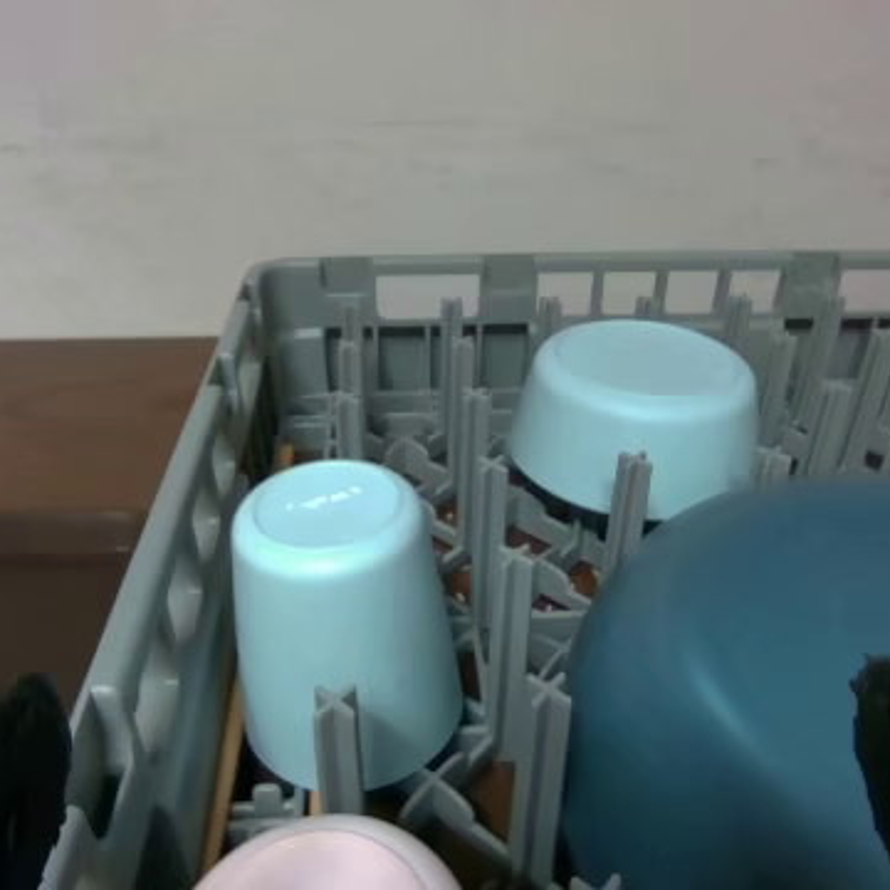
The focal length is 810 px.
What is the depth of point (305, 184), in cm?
55.8
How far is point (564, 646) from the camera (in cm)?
30.6
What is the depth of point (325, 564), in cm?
21.9
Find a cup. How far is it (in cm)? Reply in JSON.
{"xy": [339, 606], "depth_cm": 22.1}
